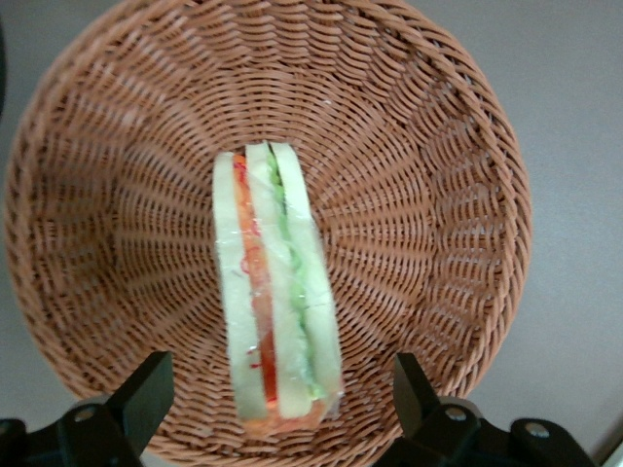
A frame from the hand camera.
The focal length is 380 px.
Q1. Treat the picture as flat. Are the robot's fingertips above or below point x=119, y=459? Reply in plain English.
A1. In the picture, the robot's fingertips are above point x=119, y=459.

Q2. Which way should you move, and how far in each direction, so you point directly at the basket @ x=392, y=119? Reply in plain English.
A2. Depth aside, aligning with the basket needs a move of 6.3 centimeters to the right and 11.4 centimeters up.

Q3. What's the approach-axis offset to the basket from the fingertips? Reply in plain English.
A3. Depth-wise, along the approach, the basket lies in front of the fingers by 9.8 centimeters.

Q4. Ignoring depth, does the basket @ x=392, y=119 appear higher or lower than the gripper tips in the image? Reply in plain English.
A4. In the image, the basket @ x=392, y=119 appears higher than the gripper tips.

